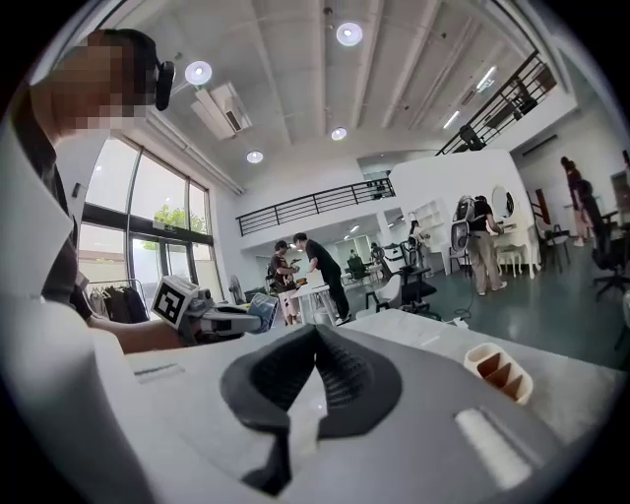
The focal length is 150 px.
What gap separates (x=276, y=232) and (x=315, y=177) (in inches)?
103.61

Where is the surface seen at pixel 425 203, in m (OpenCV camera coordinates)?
(3.153, -1.372, 3.587)

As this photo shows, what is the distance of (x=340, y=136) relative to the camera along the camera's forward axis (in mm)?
4313

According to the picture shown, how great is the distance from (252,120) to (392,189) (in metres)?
5.879

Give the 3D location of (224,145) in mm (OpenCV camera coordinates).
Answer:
(-3299, -3850, 4219)

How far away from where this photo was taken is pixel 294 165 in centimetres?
548.4

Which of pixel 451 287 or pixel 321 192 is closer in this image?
pixel 451 287

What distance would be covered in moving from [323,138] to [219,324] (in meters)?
7.270

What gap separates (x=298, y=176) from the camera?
17.920 feet

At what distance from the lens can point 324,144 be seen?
5488 mm

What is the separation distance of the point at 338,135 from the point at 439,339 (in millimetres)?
5747

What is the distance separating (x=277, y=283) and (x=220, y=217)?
346.5cm

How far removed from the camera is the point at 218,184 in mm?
4464

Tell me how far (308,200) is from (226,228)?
10.190 ft

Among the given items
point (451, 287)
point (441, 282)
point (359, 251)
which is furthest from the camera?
point (359, 251)

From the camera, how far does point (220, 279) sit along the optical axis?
406.2 cm

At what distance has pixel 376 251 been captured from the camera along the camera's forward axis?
1930 mm

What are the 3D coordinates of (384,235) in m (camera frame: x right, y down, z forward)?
(2.492, -0.556, 5.100)

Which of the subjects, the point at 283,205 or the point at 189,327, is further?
the point at 283,205

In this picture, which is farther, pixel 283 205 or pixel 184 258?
pixel 283 205

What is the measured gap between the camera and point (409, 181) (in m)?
4.109

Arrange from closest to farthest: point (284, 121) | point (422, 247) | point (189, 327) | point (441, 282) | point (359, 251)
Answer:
1. point (189, 327)
2. point (441, 282)
3. point (422, 247)
4. point (284, 121)
5. point (359, 251)

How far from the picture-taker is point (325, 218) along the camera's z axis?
17.211ft
